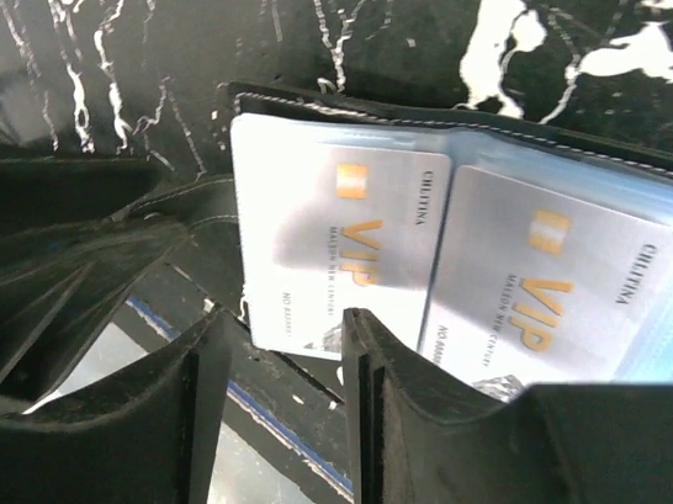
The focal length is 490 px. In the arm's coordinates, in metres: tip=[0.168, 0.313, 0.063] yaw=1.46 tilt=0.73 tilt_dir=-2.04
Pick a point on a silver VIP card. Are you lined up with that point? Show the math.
Silver VIP card: at (549, 284)
Spot straight below the gripper: (333, 277)
Offset right in the image ≈ 0.062 m
Offset up in the image ≈ 0.022 m
Image right, in the arm's axes = (cos(yaw), sin(yaw)) = (cos(1.46), sin(1.46)) = (0.111, 0.994)
Image up, in the arm's axes = (-sin(yaw), cos(yaw)) = (-0.994, 0.111)
Move = offset right × image right + offset up × image up = 0.062 × (0.111, 0.994) + 0.022 × (-0.994, 0.111) = (-0.015, 0.064) m
Target = tip + move = (0.168, 0.313) + (-0.015, 0.064) = (0.153, 0.377) m
Length of the move = √((-0.015)² + 0.064²) = 0.066 m
Lined up (within 0.02 m)? 0.066 ≥ 0.02, so no
